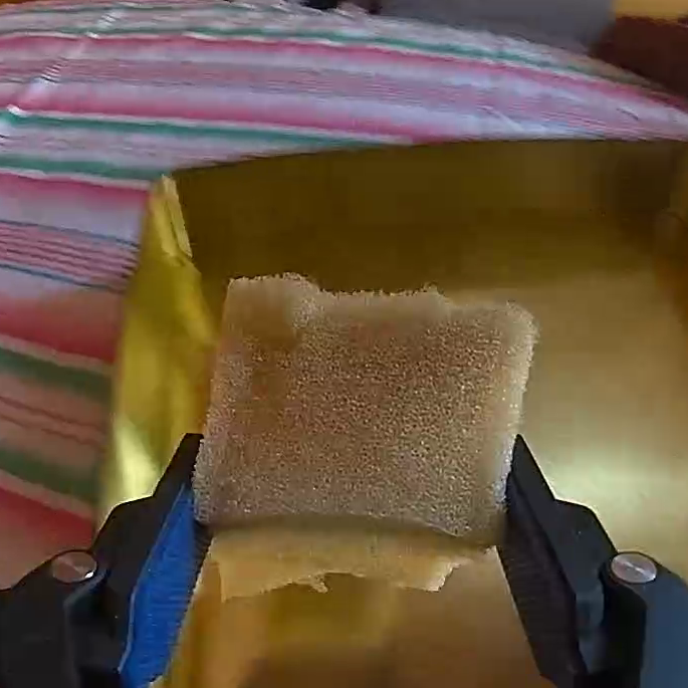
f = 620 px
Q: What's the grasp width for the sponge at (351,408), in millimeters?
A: 52 millimeters or so.
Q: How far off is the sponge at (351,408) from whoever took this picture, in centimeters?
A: The depth is 10.3 centimeters.
